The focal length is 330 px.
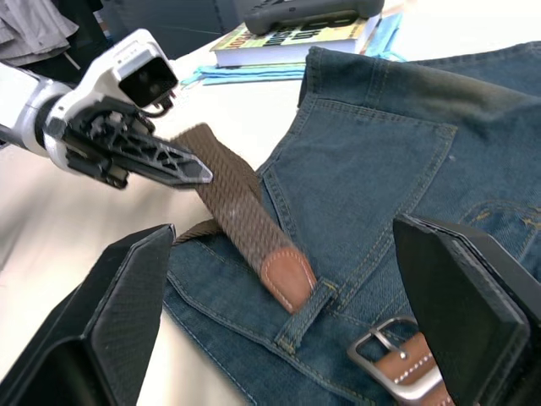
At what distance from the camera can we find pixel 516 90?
0.977ft

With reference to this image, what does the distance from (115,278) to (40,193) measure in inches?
17.72

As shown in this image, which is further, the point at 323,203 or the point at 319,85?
the point at 319,85

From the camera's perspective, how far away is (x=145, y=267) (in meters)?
0.078

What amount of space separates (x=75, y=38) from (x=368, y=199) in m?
1.214

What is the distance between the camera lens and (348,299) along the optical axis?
198mm

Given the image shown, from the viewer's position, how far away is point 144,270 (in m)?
0.077

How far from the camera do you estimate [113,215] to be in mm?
348

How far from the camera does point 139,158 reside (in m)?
0.222

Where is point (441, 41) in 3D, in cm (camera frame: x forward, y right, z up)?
(42.1, 22.0, 20.5)

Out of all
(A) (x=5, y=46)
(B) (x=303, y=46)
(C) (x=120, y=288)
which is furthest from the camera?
(A) (x=5, y=46)

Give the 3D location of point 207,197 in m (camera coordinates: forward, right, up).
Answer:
(0.232, -0.044, 0.002)

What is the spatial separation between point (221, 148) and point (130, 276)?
0.598ft

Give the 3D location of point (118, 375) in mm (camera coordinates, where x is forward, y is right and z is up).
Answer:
(63, -29, -34)

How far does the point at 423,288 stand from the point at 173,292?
19.6 centimetres

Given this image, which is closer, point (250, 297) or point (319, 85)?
point (250, 297)

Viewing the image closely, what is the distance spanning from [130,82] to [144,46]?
0.089 feet

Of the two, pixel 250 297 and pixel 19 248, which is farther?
pixel 19 248

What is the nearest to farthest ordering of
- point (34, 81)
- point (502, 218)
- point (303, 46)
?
point (502, 218) < point (34, 81) < point (303, 46)

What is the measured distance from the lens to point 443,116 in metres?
0.296

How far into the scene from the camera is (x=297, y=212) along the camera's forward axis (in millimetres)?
266

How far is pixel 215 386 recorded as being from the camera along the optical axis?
0.192m
